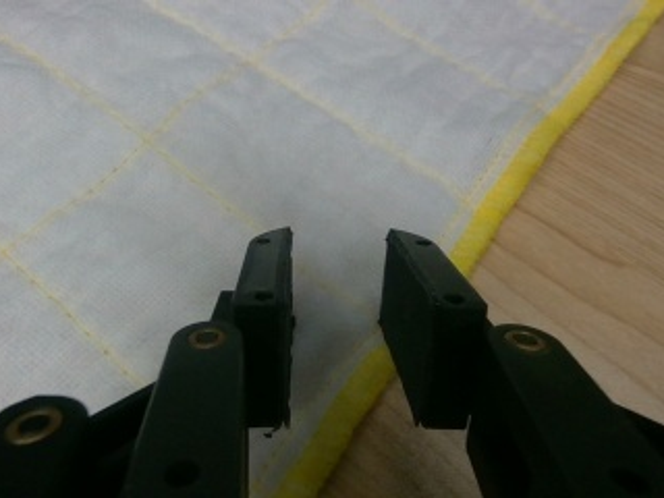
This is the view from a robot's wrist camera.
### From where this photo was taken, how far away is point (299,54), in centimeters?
15.4 centimeters.

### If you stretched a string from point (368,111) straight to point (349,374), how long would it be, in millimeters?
84 millimeters.

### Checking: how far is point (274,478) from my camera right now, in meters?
0.097 meters.

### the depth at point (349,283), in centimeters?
12.0 centimeters.

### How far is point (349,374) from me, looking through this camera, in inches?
4.3 inches.

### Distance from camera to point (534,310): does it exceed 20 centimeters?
No.

